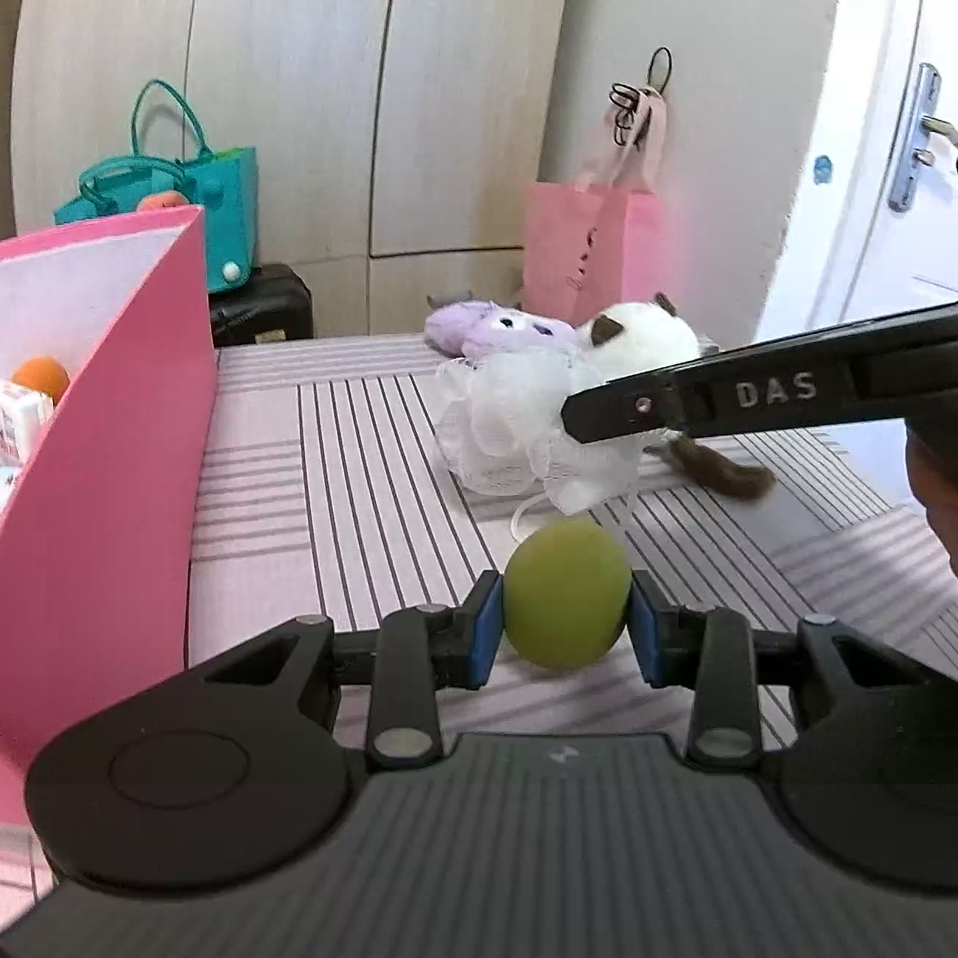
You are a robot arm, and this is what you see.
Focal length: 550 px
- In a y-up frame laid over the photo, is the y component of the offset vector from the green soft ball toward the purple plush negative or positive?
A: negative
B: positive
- B
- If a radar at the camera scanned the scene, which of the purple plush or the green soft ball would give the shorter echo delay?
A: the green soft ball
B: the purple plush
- A
